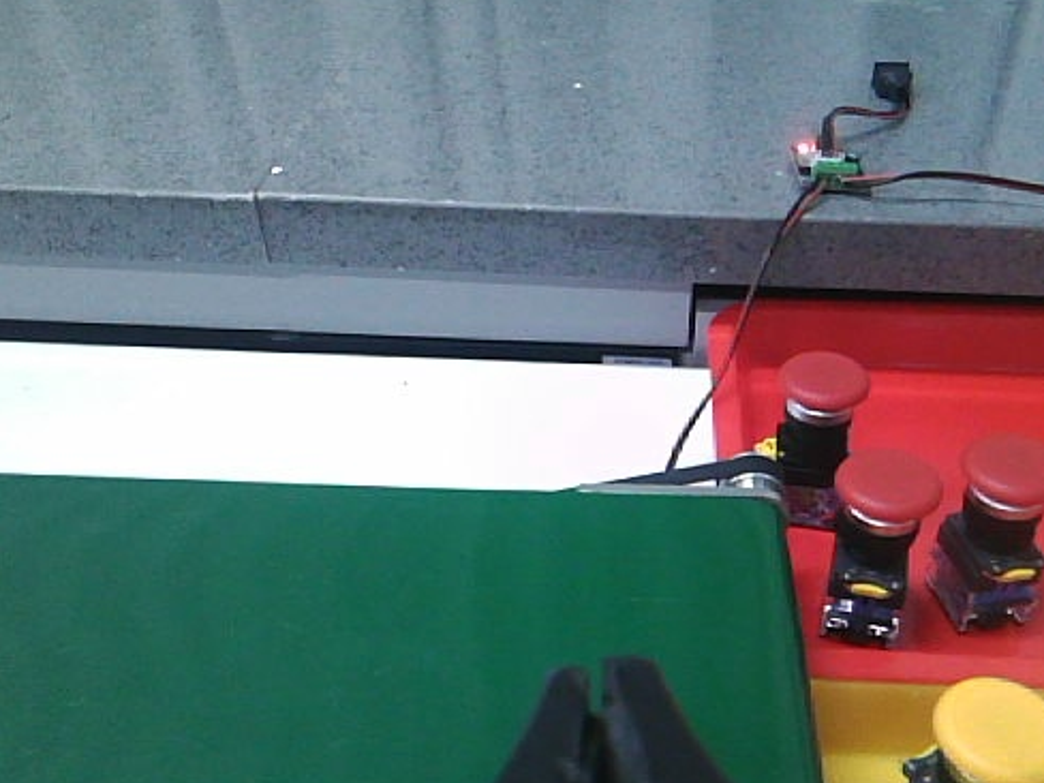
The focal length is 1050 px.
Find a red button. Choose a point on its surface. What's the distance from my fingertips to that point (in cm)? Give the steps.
Where the fingertips would meet: pixel (617, 748), depth ≈ 11.7 cm
Red button: pixel (893, 488), depth ≈ 38.3 cm
Forward = object depth - fingertip depth = 38.3 - 11.7 = 26.6 cm
Right of the fingertips ≈ 10.7 cm
Down from the fingertips ≈ -2.1 cm
Distance = sqrt(forward^2 + right^2 + down^2) = sqrt(26.6^2 + 10.7^2 + (-2.1)^2) = 28.7 cm
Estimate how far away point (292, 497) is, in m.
0.387
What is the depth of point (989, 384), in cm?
56.2
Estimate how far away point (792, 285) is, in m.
0.543
